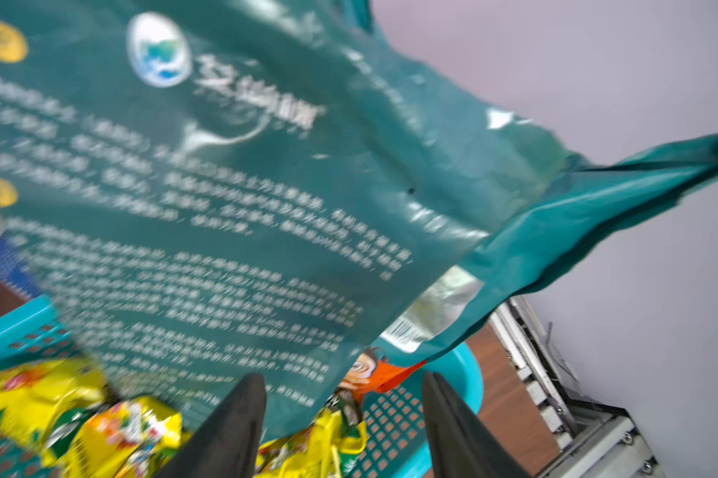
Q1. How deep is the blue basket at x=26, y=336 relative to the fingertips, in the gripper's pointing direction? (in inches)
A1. 3.7

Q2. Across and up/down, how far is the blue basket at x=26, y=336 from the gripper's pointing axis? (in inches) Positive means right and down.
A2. [-9.7, 2.8]

